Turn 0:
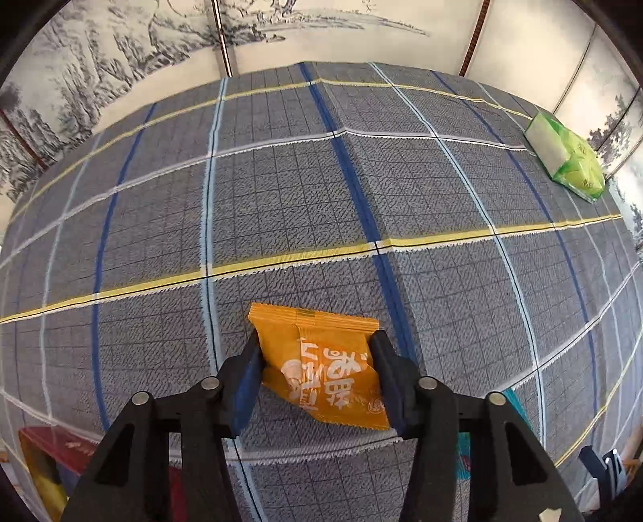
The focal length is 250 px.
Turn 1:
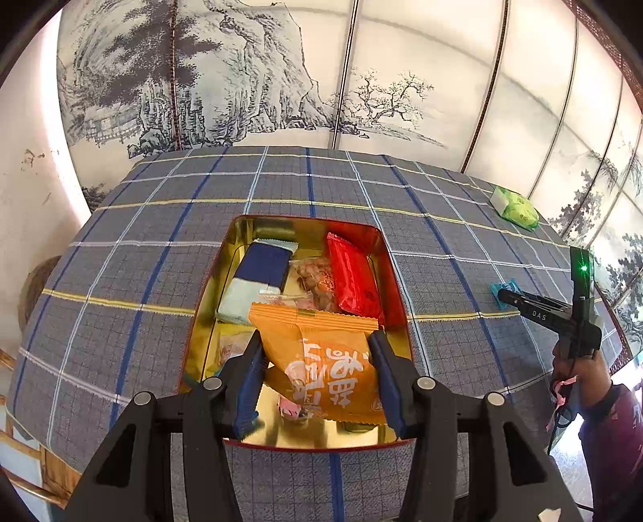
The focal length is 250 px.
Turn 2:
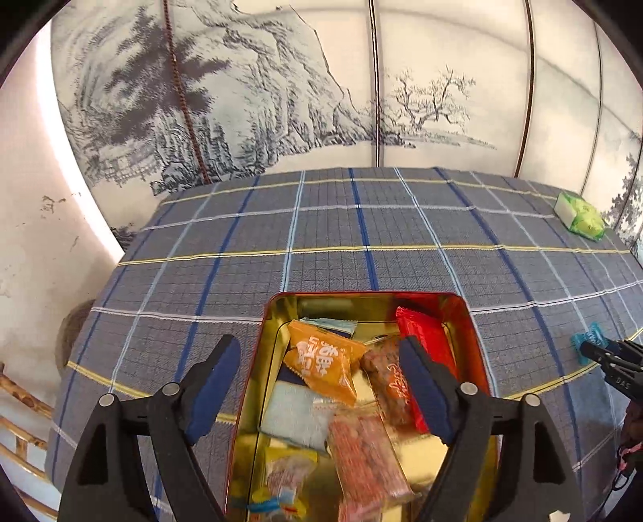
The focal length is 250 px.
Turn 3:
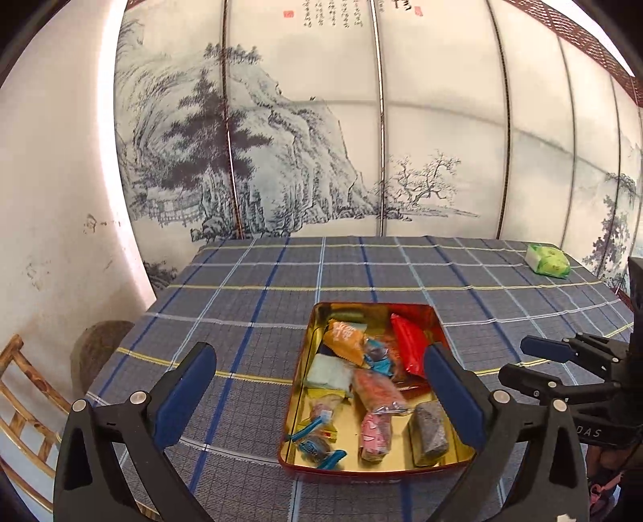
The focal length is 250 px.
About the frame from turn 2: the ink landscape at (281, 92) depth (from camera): 0.485 m
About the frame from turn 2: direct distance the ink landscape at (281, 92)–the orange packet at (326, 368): 0.610 m
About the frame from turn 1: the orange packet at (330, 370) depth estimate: 0.093 m
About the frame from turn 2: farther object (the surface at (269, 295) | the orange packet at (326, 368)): The surface at (269, 295)
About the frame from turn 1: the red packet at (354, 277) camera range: 0.254 m
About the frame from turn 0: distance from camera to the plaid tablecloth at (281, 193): 0.162 m
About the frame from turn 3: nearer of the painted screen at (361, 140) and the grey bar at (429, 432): The grey bar
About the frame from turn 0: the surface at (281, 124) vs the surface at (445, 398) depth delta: 0.125 m
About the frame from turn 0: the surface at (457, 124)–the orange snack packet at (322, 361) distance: 0.275 m
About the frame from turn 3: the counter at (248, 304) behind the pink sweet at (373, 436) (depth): 0.252 m
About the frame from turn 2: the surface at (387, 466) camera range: 0.118 m
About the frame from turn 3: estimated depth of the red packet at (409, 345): 0.288 m
